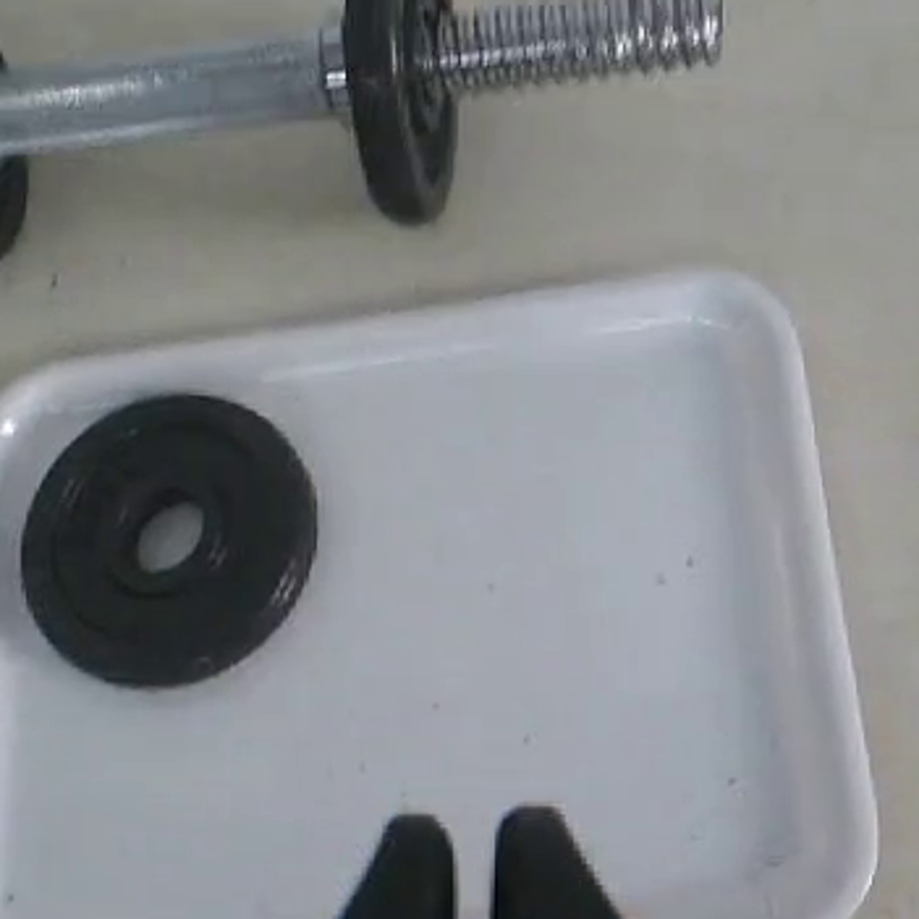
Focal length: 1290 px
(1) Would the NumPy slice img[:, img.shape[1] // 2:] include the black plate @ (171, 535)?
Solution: no
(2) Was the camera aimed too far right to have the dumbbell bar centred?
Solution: yes
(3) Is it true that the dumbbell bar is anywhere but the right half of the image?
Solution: yes
